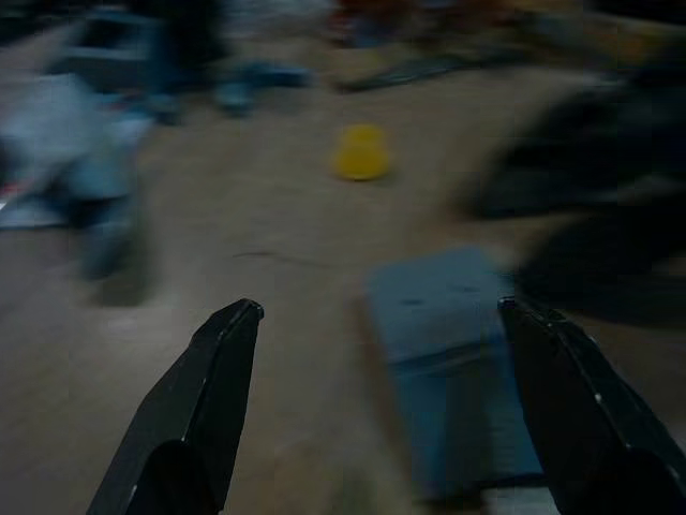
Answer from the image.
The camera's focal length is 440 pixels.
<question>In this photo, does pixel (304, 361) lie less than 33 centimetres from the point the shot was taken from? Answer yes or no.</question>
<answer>yes</answer>
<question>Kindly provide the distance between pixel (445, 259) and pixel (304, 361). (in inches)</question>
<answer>2.5 inches</answer>
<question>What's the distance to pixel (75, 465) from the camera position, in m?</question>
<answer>0.132 metres</answer>
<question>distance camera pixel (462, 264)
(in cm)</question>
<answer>16.4 centimetres</answer>
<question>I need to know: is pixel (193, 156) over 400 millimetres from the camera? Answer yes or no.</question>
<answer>no</answer>
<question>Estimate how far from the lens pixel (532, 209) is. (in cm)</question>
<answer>19.1 centimetres</answer>
